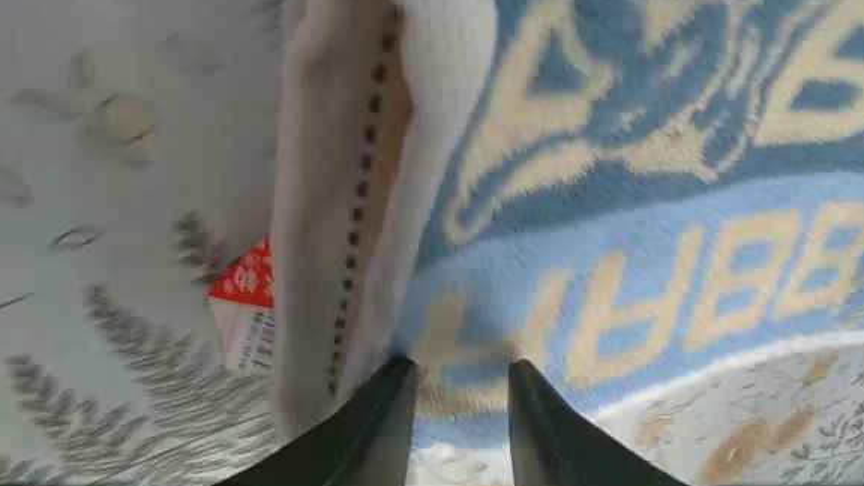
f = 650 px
Tell me the width of the tag in the real world. Use inches.
Answer:
0.4 in.
Depth to the tag, please.
[A] 14.0 in
[B] 4.9 in
[C] 8.2 in
Answer:
B
